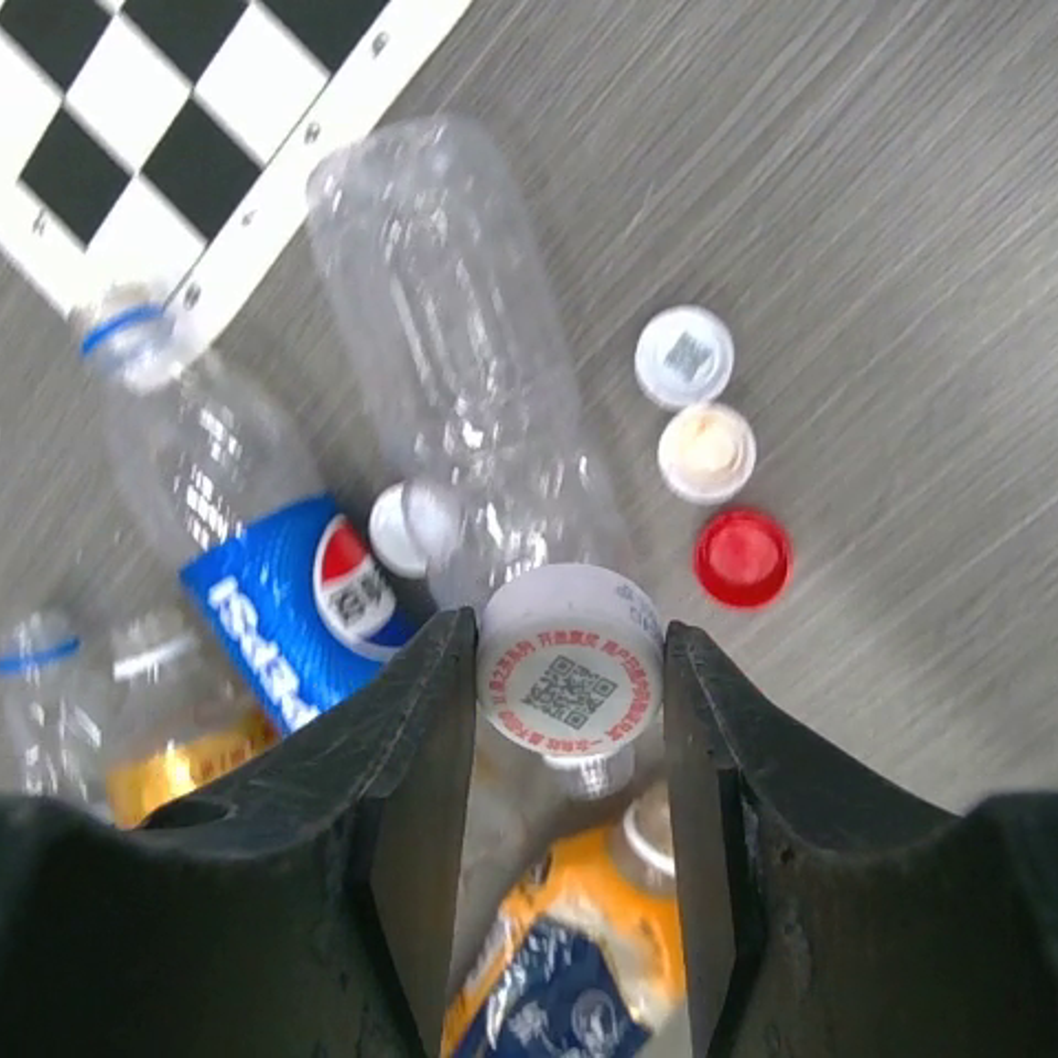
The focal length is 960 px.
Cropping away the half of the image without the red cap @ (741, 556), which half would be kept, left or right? Right.
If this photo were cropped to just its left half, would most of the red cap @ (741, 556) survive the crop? No.
